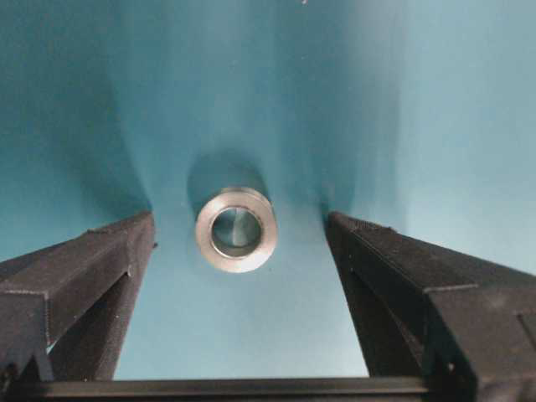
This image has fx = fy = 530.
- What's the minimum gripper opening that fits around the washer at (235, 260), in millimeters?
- 22 mm
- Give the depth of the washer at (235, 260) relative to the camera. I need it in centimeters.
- 14.6 cm
